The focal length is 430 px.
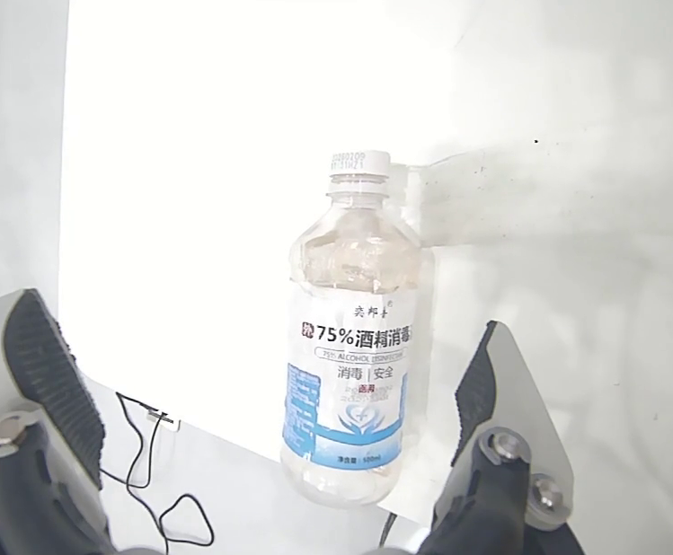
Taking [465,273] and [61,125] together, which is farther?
[61,125]

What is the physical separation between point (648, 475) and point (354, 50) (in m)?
0.27

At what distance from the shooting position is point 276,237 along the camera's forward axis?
0.892ft

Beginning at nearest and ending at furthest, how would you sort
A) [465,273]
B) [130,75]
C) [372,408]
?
[372,408]
[465,273]
[130,75]

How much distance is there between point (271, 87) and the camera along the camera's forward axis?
25.9 centimetres

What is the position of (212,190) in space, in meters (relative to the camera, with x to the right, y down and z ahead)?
(-0.081, -0.057, 0.280)

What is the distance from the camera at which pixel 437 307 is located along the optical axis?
0.25 m

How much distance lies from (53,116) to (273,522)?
1.20m

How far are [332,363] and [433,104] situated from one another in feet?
0.47

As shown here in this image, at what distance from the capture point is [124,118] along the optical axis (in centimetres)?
29.0

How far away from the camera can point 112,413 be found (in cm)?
112.8

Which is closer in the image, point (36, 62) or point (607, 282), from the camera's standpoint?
point (607, 282)

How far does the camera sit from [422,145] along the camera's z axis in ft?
0.79

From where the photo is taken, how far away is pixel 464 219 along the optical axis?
0.787 feet

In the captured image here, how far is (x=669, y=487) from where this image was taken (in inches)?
8.94

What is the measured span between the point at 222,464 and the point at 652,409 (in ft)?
3.39

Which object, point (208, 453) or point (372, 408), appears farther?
point (208, 453)

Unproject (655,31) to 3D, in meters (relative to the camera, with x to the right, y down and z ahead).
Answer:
(0.141, -0.109, 0.207)

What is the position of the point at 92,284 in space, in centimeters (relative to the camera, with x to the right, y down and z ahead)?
(-19.5, 0.4, 32.0)

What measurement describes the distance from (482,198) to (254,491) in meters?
1.03

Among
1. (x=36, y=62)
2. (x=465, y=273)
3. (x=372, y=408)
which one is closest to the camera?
(x=372, y=408)

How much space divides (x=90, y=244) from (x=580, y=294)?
32.6cm

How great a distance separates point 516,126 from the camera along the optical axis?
22.8cm
